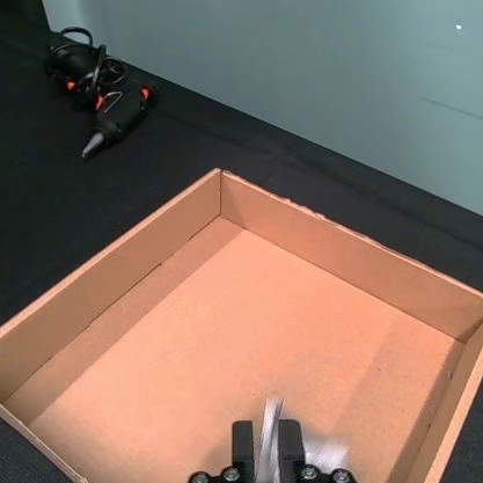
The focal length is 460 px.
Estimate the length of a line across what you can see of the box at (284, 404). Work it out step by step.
True span ~ 20.2 cm
Endpoints: (48, 290), (439, 479)
Apparent span = sqrt((439 - 48)**2 + (479 - 290)**2) = 434 px
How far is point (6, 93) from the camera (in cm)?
45.5
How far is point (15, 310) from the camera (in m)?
0.278
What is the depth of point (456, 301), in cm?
26.5
